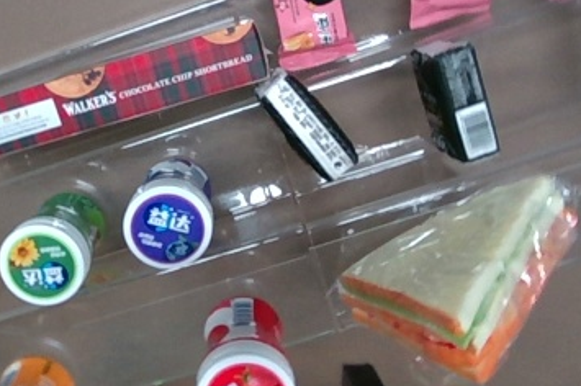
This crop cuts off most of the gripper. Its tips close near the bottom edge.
To bring the tool in line with the sandwich at pixel (454, 285), nudge it right.
The remaining forward travel before the fingers are even with the sandwich at pixel (454, 285) is 6.3 in.
